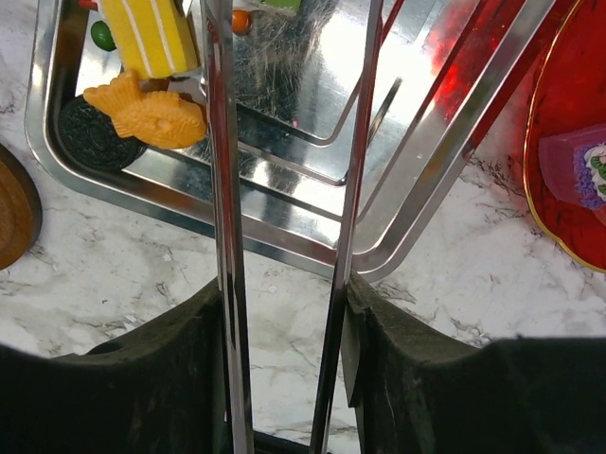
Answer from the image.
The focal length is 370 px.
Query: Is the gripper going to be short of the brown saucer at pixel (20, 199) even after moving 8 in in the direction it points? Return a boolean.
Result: false
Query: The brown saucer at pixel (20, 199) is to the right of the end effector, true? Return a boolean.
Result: false
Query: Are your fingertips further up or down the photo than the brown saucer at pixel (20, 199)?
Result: down
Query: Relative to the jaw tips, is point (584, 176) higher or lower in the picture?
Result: higher
